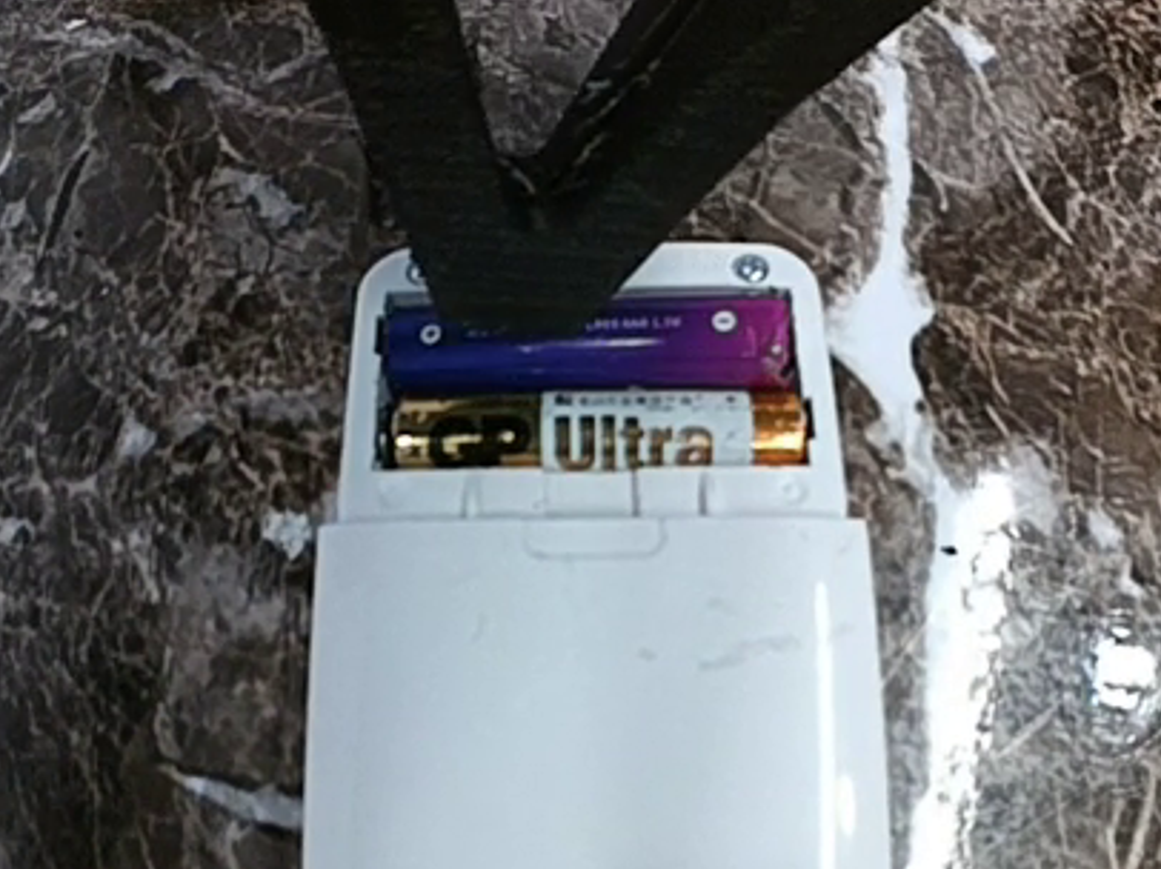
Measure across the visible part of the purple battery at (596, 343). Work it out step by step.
Physical size ≈ 4.3 cm
Opposite edges: (384, 349), (790, 339)
Size in the image = √((790 − 384)² + (349 − 339)²) = 406 px
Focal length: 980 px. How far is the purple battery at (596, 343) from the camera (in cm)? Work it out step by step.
Depth = focal length × physical size / size in the image = 980 × 4.3 / 406 = 10.4 cm
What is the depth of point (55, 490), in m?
0.112
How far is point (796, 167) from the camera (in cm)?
12.2
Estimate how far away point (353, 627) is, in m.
0.091
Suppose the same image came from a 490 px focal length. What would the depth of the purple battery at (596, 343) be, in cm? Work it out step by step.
Depth = focal length × physical size / size in the image = 490 × 4.3 / 406 = 5.2 cm
